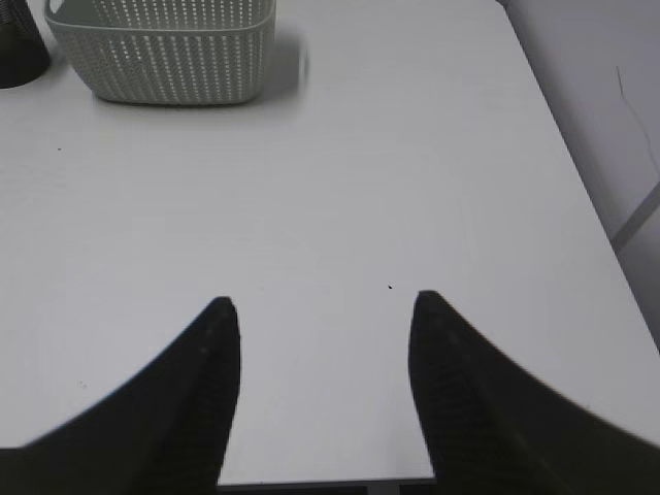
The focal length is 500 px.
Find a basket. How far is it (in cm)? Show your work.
Pixel: (157, 52)
Endpoints: (65, 52), (271, 52)
Span in pixels = 271 − 65 = 206 px
Real span ≈ 18.4 cm
Depth = focal length × real span ÷ span in pixels = 500 × 18.4 ÷ 206 = 44.7 cm
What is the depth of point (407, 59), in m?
0.560
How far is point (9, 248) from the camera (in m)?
0.396
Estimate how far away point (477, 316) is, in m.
0.370
